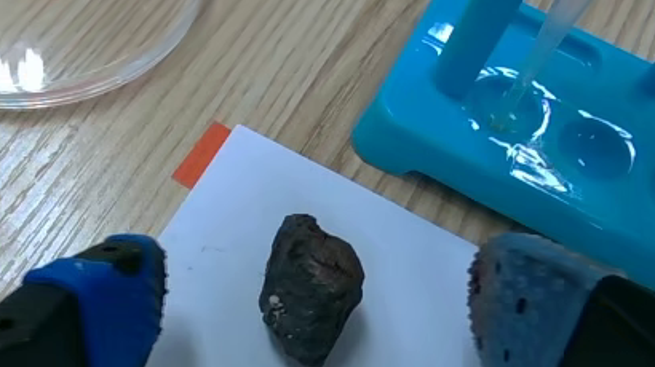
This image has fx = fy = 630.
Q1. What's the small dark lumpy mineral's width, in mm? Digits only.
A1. 19

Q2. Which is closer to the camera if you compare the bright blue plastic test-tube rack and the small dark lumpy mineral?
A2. small dark lumpy mineral

